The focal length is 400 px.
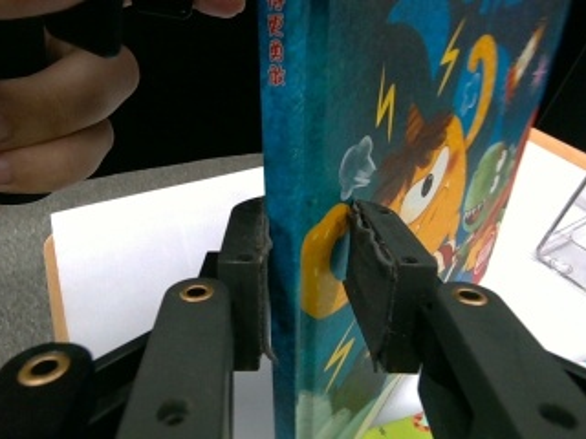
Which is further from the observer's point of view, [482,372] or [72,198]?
[72,198]

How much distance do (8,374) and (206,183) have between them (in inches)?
12.15

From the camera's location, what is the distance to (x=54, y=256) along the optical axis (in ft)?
0.928

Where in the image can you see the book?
(401, 117)

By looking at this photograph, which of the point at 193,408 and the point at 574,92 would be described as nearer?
the point at 193,408

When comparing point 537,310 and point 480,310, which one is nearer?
point 480,310

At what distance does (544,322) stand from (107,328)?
0.915ft

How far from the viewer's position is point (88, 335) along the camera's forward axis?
22.9 centimetres

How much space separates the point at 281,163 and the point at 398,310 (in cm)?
3.8

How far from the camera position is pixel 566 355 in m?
0.248

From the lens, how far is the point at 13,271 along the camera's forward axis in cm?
106.1

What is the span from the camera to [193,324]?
2.49 inches

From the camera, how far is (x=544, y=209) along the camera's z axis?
0.369 m

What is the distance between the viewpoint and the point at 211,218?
0.320m

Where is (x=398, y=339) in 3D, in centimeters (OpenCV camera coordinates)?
(2.1, 2.4, 8.0)

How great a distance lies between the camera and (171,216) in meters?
0.317

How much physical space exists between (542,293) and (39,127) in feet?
1.036

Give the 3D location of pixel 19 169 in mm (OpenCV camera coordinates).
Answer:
(-81, -15, 113)
